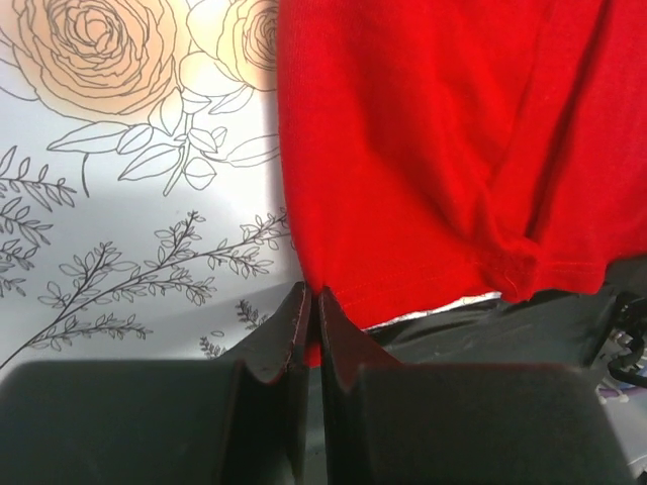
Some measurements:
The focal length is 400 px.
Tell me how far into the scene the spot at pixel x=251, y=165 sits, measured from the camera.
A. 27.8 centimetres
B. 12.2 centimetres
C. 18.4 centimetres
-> B
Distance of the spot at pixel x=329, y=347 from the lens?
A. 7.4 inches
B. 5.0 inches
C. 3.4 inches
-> C
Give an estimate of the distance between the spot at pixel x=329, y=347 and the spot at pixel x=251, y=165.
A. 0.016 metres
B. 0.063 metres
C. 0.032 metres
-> B
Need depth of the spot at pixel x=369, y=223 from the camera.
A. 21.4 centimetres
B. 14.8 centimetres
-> B
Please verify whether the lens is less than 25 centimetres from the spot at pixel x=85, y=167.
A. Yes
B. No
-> A
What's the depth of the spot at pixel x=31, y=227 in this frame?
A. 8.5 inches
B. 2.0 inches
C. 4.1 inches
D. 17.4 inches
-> C
